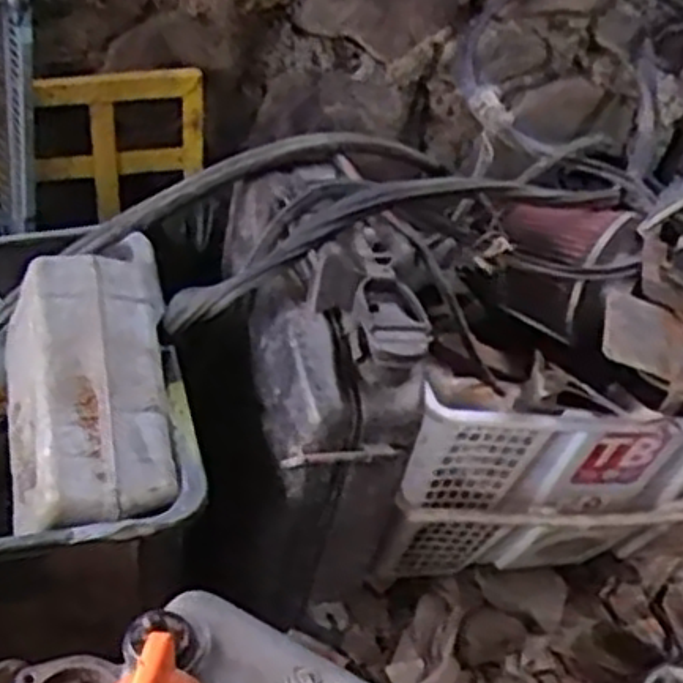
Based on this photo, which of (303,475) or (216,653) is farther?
(303,475)

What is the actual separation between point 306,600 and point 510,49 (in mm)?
687

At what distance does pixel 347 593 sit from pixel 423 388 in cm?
26.9

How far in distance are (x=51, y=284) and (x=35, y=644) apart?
37.0cm

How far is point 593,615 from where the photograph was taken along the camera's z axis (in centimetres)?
124.9

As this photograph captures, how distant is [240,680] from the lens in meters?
0.445

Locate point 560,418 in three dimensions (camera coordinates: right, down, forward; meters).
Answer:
(0.205, 0.077, 0.984)

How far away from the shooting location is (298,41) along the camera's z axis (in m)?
1.157

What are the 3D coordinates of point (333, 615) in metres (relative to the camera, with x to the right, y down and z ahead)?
(-0.009, 0.286, 1.011)

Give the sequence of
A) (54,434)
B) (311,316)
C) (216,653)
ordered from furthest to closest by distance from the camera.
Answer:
(311,316)
(54,434)
(216,653)

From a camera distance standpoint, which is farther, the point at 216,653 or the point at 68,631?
the point at 68,631

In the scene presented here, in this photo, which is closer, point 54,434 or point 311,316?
point 54,434

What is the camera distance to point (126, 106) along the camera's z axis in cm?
109.2

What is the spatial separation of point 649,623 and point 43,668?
903 mm

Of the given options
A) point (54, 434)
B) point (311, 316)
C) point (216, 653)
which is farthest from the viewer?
point (311, 316)

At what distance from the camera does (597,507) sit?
1.095 meters

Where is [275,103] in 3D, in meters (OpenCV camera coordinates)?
(-0.082, -0.278, 1.186)

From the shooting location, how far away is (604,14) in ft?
4.112

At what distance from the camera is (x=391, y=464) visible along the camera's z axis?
2.972ft

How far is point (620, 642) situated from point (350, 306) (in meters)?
0.580

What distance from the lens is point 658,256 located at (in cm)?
102.9

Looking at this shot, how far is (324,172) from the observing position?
1055mm

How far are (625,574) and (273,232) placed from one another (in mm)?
663
